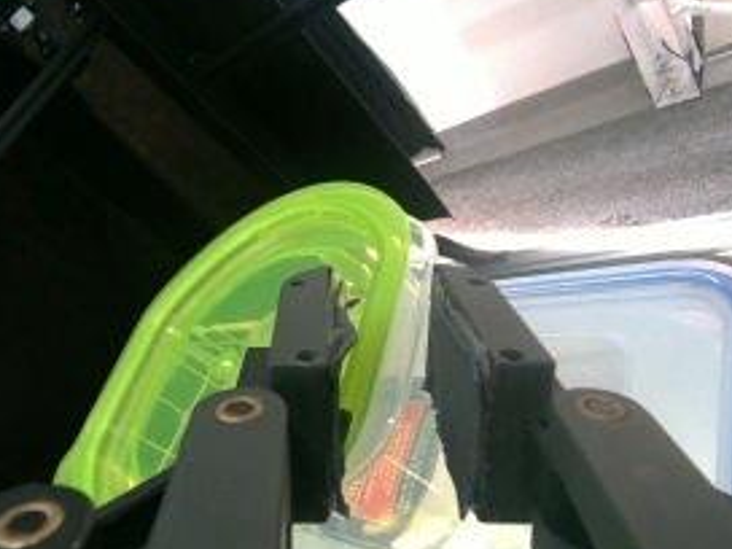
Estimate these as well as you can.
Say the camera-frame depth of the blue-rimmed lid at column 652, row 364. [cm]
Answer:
14.4 cm or so.
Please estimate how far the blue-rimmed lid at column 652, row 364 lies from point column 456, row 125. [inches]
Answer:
74.5 in
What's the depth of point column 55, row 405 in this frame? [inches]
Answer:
Point column 55, row 405 sits about 43.6 in away.
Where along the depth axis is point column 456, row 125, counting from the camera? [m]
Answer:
The camera is 1.951 m from point column 456, row 125.
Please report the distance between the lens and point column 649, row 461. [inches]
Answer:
That's 2.5 in.
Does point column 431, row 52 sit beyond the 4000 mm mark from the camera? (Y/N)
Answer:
N.
